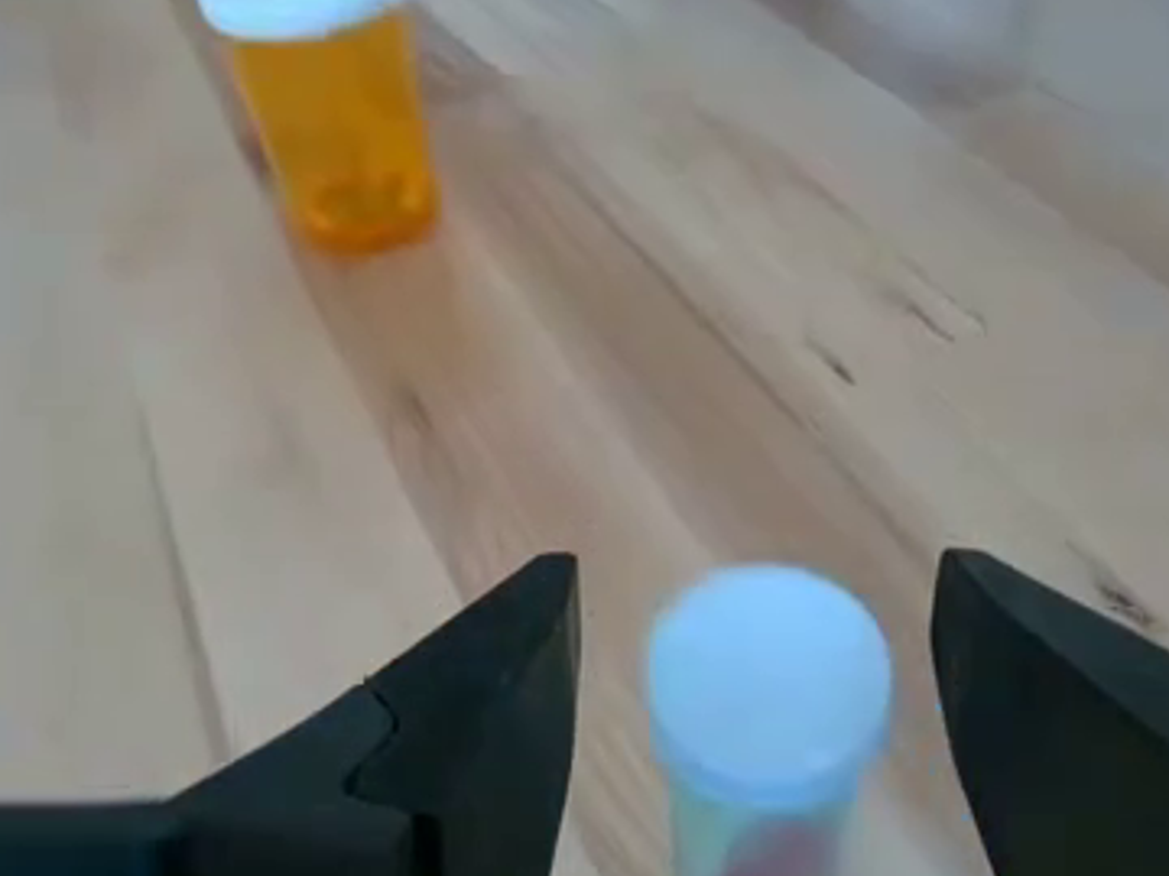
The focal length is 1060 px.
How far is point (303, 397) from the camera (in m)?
0.233
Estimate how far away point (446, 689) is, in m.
0.073
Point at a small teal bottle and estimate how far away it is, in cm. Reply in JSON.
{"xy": [764, 757], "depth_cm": 10.4}
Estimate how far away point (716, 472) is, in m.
0.213
